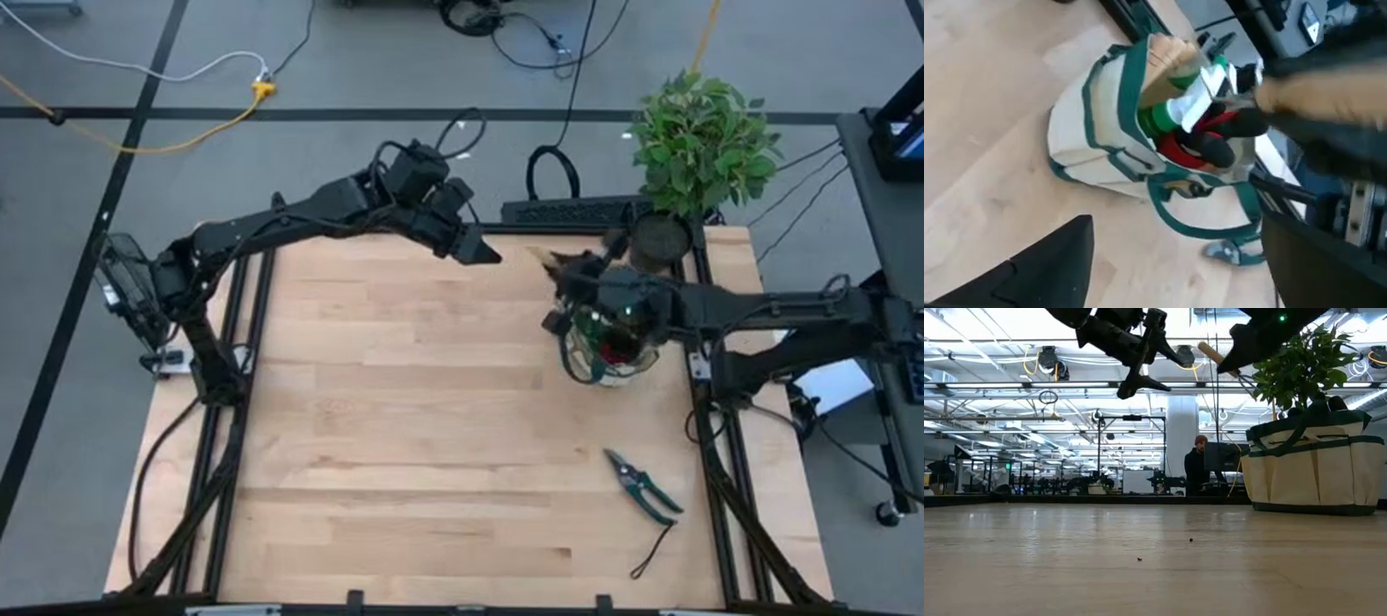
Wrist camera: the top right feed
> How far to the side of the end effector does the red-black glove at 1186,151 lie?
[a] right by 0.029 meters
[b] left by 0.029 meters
a
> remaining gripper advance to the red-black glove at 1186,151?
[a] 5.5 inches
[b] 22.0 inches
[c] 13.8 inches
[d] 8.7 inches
d
